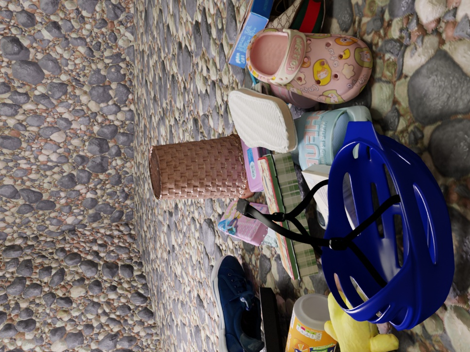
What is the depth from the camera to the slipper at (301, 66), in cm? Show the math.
Edge pixels: (245, 60), (371, 73)
Physical span across the line of sight ~ 17.2 cm
Span in the image = sqrt((371 - 245)**2 + (73 - 60)**2) = 127 px
Focal length ~ 450 px
Depth = focal length * physical span / span in the image = 450 * 17.2 / 127 = 60.9 cm
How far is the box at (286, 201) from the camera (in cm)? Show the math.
Edge pixels: (272, 154), (302, 278)
Physical span across the line of sight ~ 21.3 cm
Span in the image = sqrt((302 - 272)**2 + (278 - 154)**2) = 128 px
Depth = focal length * physical span / span in the image = 450 * 21.3 / 128 = 74.9 cm
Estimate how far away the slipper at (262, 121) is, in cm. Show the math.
Edge pixels: (232, 120), (293, 121)
Physical span across the line of sight ~ 10.0 cm
Span in the image = sqrt((293 - 232)**2 + (121 - 120)**2) = 61 px
Depth = focal length * physical span / span in the image = 450 * 10.0 / 61 = 73.8 cm
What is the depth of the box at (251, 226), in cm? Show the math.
Edge pixels: (220, 230), (273, 231)
Physical span across the line of sight ~ 11.7 cm
Span in the image = sqrt((273 - 220)**2 + (231 - 230)**2) = 53 px
Depth = focal length * physical span / span in the image = 450 * 11.7 / 53 = 99.3 cm
